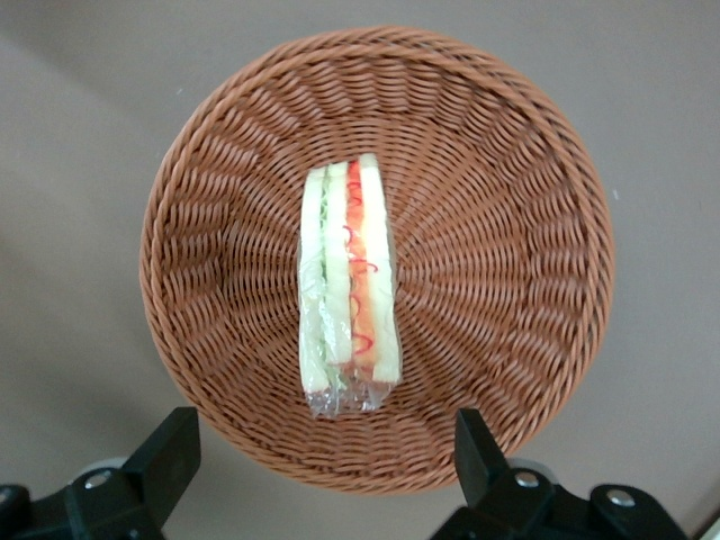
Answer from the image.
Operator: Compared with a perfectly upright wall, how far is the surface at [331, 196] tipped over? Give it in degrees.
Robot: ~44°.
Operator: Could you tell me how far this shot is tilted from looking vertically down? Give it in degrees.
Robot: ~9°.
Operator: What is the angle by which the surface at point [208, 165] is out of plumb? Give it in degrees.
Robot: ~29°.
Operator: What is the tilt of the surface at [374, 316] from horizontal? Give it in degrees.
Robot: ~44°.
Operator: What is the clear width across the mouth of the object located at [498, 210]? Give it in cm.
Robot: ~27.4 cm.
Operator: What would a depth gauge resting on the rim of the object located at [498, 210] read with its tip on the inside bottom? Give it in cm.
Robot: ~4.3 cm.
